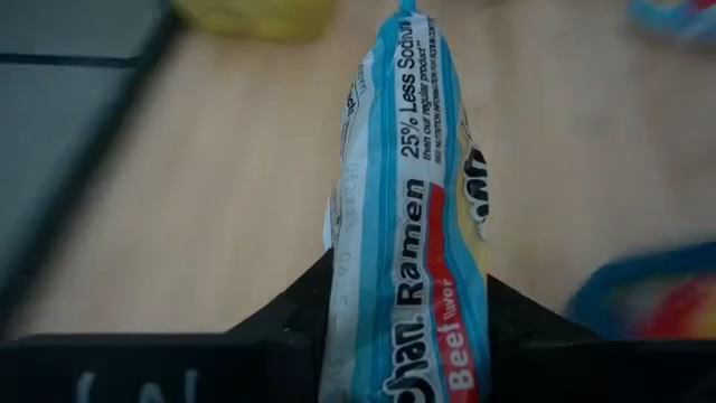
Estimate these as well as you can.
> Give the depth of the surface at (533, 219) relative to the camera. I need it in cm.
It's about 30.1 centimeters away.
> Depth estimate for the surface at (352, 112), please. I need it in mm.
Close to 89 millimeters.
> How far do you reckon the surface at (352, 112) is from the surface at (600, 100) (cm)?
Looks like 37.9 centimeters.
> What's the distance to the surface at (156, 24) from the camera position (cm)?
It's about 43.4 centimeters away.
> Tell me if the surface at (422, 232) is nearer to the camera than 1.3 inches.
no
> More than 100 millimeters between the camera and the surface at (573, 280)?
yes
